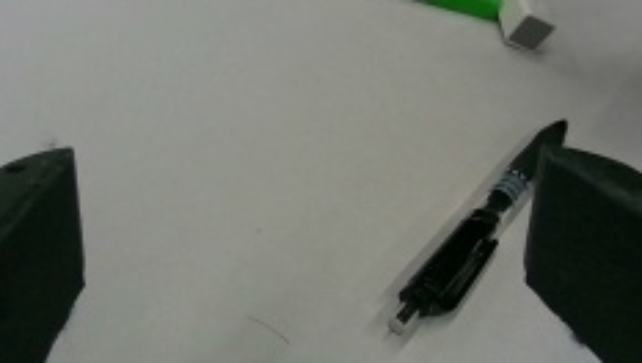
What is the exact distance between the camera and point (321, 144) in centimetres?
23.9

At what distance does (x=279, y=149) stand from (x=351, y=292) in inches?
2.53

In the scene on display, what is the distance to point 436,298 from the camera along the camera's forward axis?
0.195m

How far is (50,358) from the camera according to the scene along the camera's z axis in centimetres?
15.3

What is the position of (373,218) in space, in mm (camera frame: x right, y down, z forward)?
(18, 13, 220)

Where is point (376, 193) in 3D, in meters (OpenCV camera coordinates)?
(0.020, 0.004, 0.229)

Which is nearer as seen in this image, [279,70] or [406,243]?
[406,243]

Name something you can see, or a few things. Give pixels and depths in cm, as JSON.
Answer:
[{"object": "pen", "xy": [467, 251], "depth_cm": 21.1}]

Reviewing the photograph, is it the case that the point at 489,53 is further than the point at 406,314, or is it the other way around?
the point at 489,53

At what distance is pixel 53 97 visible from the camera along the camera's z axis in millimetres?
216

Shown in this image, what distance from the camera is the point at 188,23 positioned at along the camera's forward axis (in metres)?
0.271

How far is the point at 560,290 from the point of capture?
0.098 metres

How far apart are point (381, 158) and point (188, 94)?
0.268ft

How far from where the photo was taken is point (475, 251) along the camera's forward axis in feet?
0.699

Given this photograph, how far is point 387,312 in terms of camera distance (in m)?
0.194

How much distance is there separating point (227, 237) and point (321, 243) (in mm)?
32

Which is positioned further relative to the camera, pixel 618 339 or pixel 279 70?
pixel 279 70
